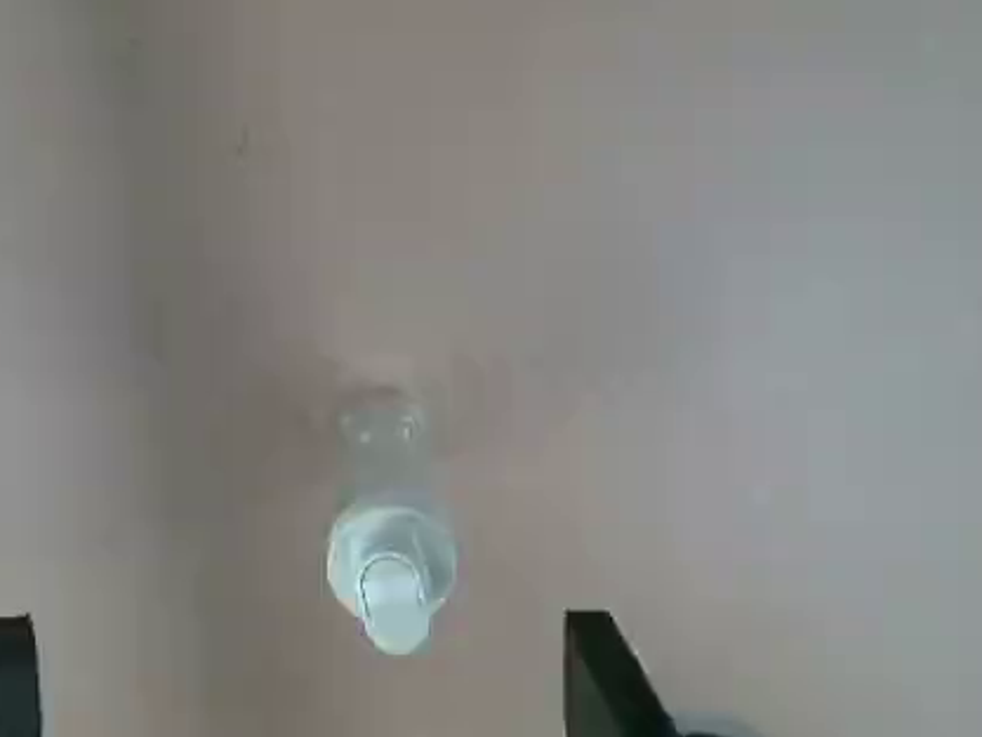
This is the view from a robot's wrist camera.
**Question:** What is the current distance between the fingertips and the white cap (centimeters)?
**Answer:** 25.4 cm.

